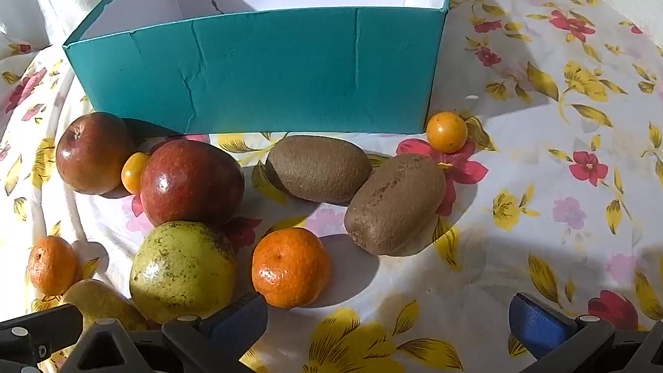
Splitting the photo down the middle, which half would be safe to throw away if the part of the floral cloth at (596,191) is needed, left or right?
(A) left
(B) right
A
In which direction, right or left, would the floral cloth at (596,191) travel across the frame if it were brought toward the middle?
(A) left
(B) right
A
